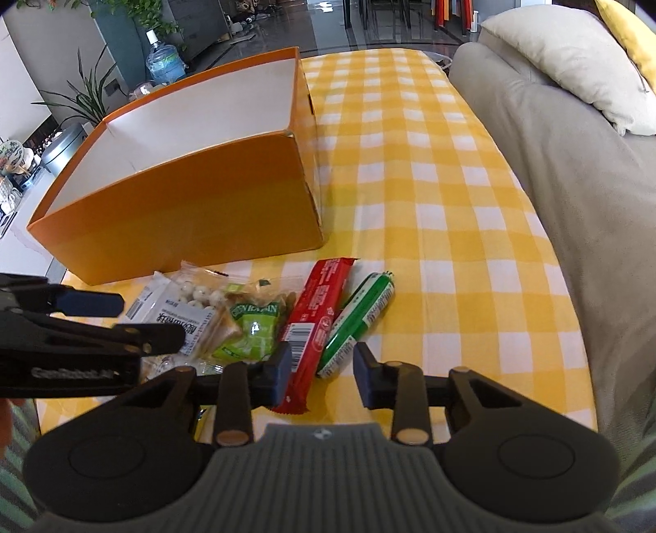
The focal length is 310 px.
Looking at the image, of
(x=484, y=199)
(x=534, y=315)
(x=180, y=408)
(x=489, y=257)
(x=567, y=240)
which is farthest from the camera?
(x=567, y=240)

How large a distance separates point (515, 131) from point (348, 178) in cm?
38.7

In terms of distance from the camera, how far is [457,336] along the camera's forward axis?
19.4cm

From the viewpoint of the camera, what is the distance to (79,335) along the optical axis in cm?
9.5

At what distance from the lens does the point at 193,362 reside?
187 millimetres

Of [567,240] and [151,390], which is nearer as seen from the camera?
[151,390]

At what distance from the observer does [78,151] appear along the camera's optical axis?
0.880 feet

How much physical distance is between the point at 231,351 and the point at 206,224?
9.9 cm

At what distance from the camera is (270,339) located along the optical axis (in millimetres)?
184

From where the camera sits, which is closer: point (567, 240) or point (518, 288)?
point (518, 288)

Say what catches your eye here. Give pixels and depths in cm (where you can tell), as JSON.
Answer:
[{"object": "water jug", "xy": [164, 62]}, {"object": "beige sofa", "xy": [574, 205], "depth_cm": 31.0}, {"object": "red bar", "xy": [316, 312], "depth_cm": 19.3}, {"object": "yellow checked tablecloth", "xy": [431, 213], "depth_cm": 25.6}, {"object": "green stick", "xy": [357, 320], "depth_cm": 19.6}]

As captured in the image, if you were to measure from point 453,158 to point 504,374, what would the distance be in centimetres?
22.9

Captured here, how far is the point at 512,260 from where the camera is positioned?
217 millimetres

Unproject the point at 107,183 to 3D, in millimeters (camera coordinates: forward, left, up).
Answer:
(330, 297, 128)

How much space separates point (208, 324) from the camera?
0.639 feet

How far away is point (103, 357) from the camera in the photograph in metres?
0.095

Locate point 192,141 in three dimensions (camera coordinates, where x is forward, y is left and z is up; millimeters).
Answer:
(365, 182, 187)

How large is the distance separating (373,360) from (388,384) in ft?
0.050
